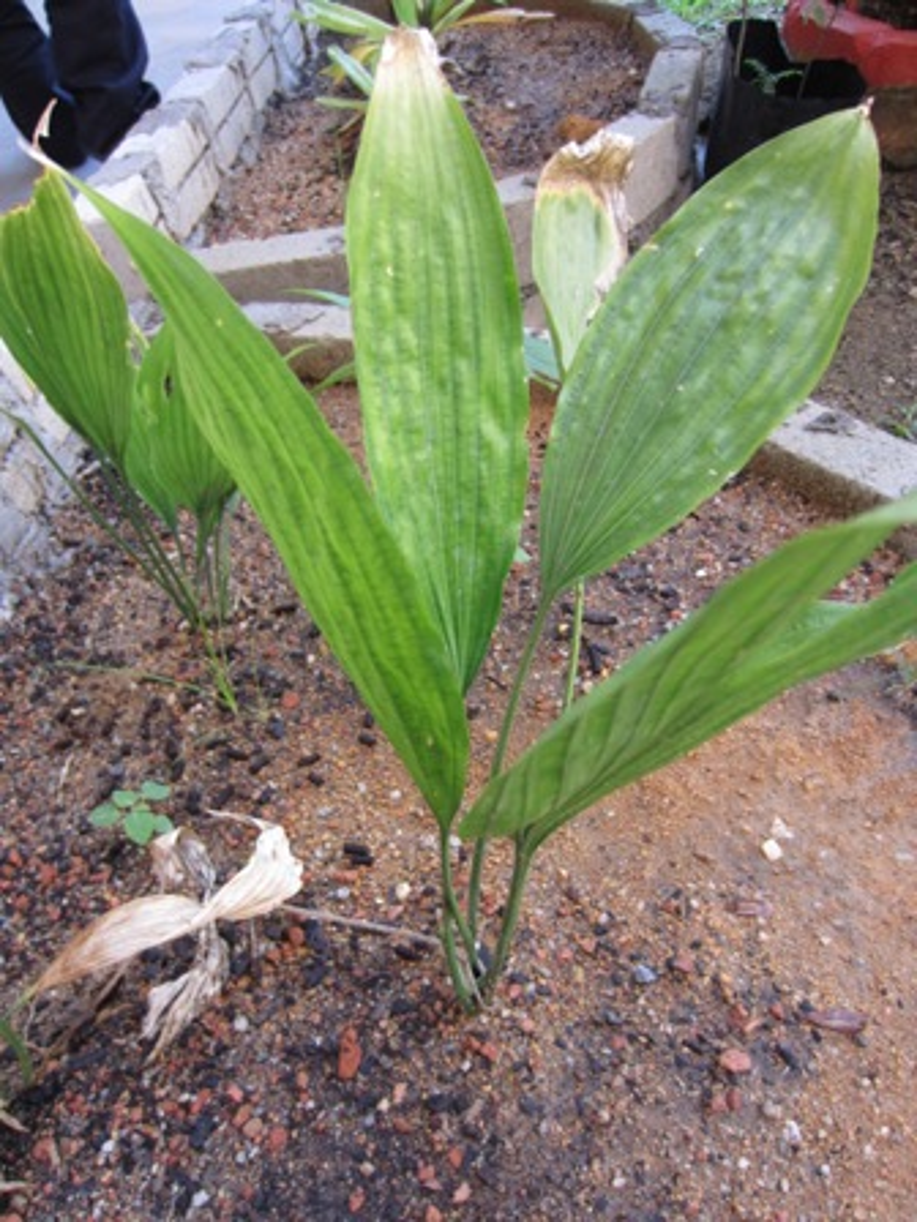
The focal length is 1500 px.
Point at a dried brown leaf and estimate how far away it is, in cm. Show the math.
Location: (178, 915)
Opposite edges: (34, 991), (301, 863)
Size in pixels = √((301 - 34)² + (991 - 863)²) = 296 px
Real size ≈ 16.9 cm
Depth = focal length × real size / size in pixels = 1500 × 16.9 / 296 = 85.6 cm
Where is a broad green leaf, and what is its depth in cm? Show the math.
Location: (435, 342)
Opposite edges: (408, 31), (468, 686)
Size in pixels = √((468 - 408)² + (686 - 31)²) = 658 px
Real size ≈ 36.9 cm
Depth = focal length × real size / size in pixels = 1500 × 36.9 / 658 = 84.1 cm
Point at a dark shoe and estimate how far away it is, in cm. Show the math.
Location: (126, 124)
Opposite edges: (91, 154), (156, 88)
Size in pixels = √((156 - 91)² + (154 - 88)²) = 93 px
Real size ≈ 14.3 cm
Depth = focal length × real size / size in pixels = 1500 × 14.3 / 93 = 230.6 cm
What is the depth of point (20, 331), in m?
1.02
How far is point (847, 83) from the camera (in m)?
2.00
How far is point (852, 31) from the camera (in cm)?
201.5
